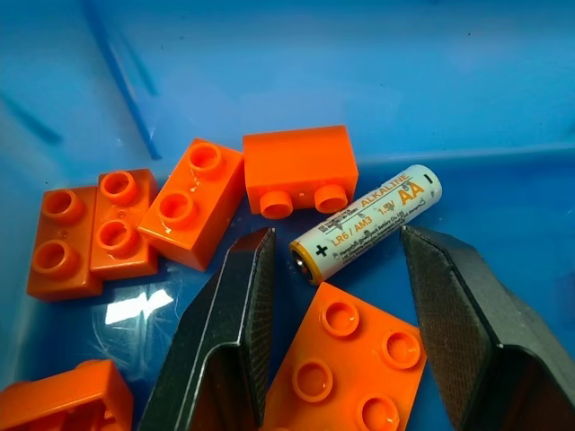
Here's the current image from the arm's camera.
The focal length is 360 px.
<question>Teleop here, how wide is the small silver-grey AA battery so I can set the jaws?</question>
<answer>0.5 inches.</answer>
